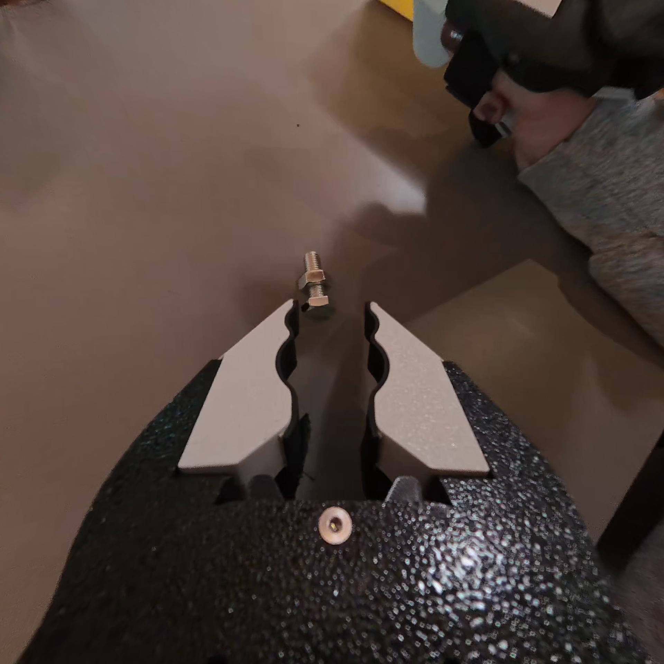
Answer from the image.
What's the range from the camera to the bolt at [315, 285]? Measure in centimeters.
about 15.3 cm
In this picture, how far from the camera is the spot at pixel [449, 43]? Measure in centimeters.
about 14.3 cm
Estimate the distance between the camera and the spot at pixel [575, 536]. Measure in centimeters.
about 5.2 cm
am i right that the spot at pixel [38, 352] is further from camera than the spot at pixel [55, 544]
yes
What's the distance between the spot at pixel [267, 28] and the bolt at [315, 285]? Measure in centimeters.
about 27.6 cm
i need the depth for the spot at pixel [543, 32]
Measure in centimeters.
about 10.9 cm
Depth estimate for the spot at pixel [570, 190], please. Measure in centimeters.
about 16.5 cm
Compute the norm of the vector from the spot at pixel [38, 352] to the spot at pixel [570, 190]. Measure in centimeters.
about 31.0 cm
